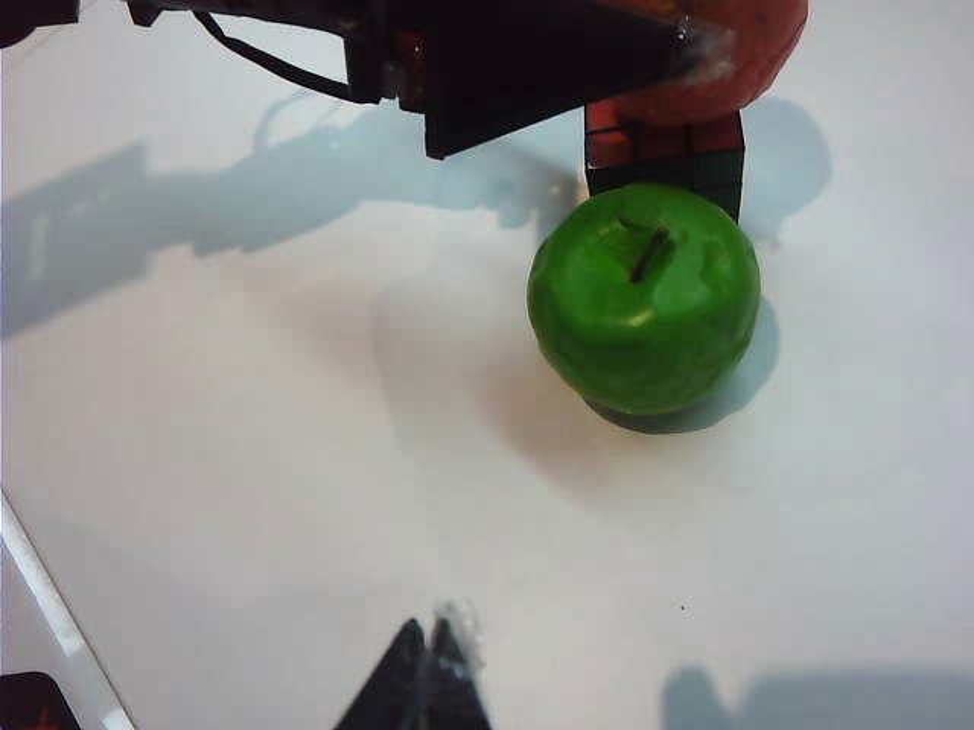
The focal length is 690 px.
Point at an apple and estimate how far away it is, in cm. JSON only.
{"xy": [644, 285], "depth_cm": 22.1}
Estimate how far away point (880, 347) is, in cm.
26.0
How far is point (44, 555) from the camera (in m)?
0.32
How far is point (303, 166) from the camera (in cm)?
38.4
